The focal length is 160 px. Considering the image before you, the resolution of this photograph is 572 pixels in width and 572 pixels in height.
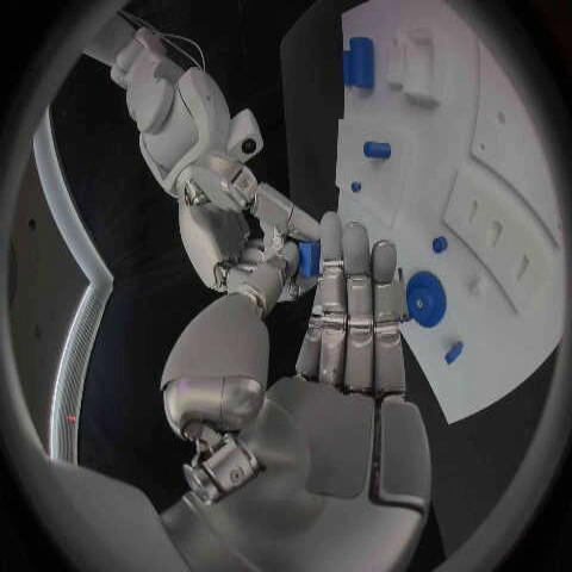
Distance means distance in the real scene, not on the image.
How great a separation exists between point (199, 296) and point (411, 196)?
0.958m

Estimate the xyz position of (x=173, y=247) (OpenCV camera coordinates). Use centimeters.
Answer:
(-93.8, -25.4, 113.0)

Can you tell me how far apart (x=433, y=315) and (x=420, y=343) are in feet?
0.226

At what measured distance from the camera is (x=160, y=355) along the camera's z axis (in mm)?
649

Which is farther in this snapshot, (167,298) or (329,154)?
(167,298)

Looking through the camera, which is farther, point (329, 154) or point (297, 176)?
point (297, 176)

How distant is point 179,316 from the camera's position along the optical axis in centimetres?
77.7

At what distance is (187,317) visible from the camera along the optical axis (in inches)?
30.31

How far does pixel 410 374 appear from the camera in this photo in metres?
0.222

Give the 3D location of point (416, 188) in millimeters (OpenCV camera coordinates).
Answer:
(149, -90, 141)

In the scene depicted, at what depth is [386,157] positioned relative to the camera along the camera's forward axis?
151mm

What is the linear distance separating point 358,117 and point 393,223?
0.468ft

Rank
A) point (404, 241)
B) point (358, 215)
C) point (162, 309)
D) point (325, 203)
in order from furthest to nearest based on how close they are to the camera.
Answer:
1. point (162, 309)
2. point (325, 203)
3. point (358, 215)
4. point (404, 241)

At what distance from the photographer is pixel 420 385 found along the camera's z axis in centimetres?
20.1

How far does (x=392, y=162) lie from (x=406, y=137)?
0.105 ft

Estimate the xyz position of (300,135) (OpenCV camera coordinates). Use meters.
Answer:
(0.039, -0.365, 0.413)

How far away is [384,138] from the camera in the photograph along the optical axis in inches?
5.91

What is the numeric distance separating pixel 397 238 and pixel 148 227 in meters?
1.460

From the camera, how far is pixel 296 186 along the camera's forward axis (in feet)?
1.932

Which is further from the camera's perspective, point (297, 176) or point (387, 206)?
point (297, 176)

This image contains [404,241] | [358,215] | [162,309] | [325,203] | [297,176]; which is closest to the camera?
[404,241]

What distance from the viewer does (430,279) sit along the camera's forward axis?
148 millimetres

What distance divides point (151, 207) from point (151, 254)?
339 mm
